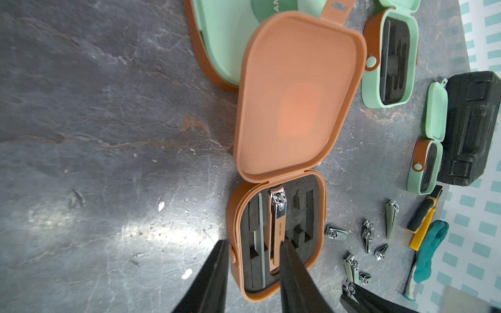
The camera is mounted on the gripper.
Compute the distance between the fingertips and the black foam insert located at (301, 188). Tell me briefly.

9.6 centimeters.

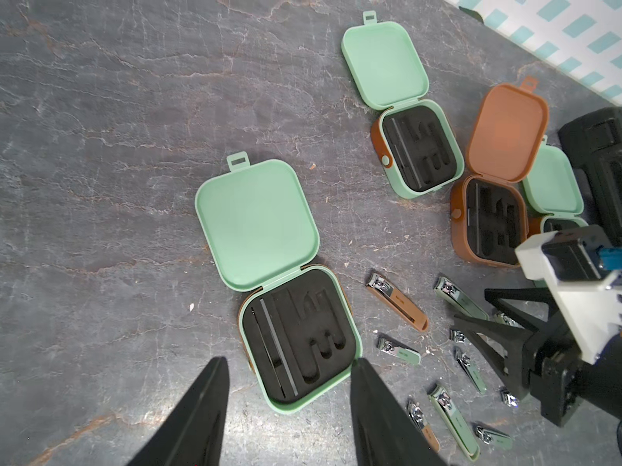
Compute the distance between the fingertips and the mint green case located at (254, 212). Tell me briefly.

18.4 centimeters.

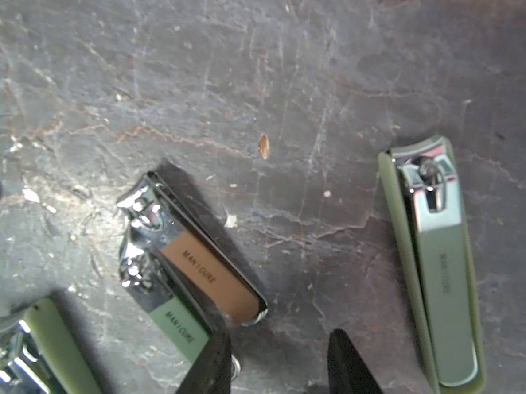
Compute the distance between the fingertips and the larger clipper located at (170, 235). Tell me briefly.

5.0 centimeters.

